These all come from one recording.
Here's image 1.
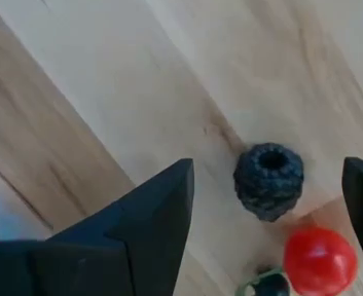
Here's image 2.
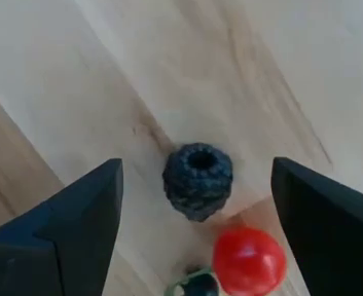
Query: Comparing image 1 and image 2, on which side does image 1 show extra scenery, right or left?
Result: left
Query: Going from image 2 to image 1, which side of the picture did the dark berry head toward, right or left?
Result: right
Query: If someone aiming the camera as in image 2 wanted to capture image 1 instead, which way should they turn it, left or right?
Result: left
